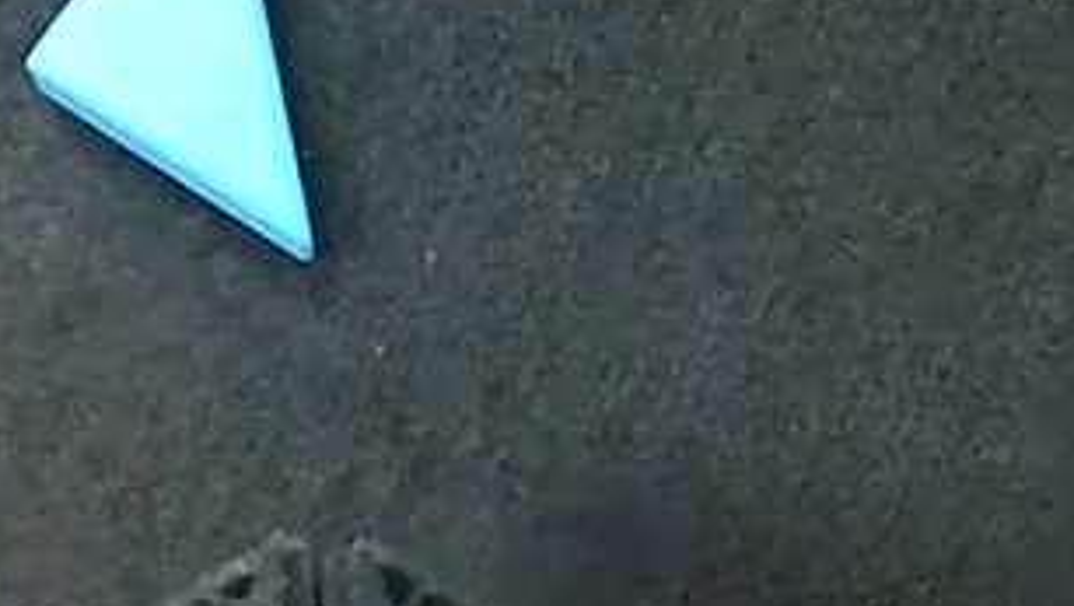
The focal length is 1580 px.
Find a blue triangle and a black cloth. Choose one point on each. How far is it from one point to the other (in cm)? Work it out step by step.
Blue triangle: at (159, 54), depth ≈ 15.9 cm
Black cloth: at (935, 54), depth ≈ 17.3 cm
Offset across the image ≈ 8.2 cm
Depth offset = 17.3 - 15.9 = 1.4 cm
Distance = √(offset across the image² + depth offset²) = √(8.2² + 1.4²) = 8.3 cm
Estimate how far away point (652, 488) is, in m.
0.16
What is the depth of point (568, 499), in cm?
16.3
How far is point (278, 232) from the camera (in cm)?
15.9
